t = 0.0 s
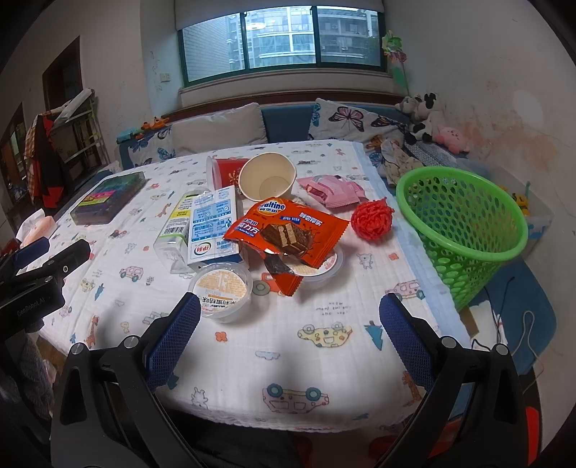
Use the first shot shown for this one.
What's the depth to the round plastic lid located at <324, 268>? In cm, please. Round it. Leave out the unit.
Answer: 22
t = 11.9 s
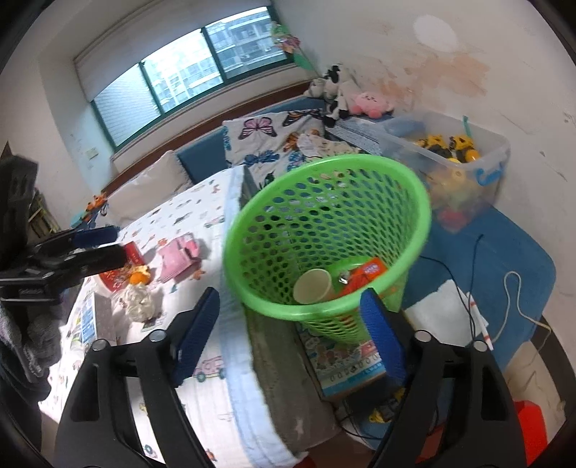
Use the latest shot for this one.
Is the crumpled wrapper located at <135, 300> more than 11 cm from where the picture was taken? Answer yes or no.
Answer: yes
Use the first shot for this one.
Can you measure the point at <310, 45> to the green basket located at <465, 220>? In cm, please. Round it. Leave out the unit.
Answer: 213
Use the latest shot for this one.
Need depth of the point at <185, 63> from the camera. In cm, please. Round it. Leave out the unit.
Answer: 148
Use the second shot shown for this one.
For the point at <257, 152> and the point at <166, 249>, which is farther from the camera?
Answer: point at <257, 152>
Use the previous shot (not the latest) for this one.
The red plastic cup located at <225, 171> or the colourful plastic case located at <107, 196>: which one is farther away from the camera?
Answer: colourful plastic case
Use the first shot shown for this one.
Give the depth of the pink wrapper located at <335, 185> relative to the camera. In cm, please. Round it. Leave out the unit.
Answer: 35
